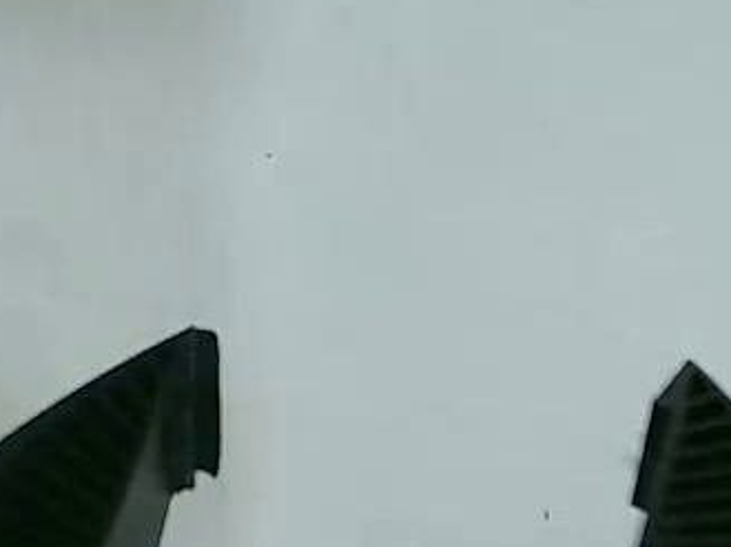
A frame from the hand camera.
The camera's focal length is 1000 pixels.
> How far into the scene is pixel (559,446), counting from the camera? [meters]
0.25 m
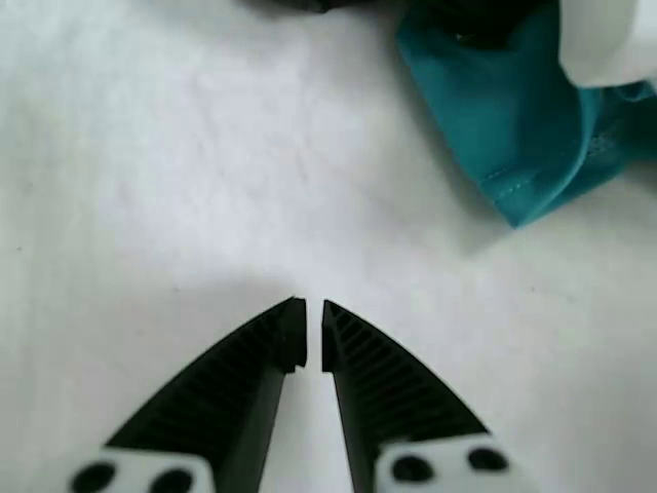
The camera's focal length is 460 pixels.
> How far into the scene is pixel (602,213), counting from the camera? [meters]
0.14 m
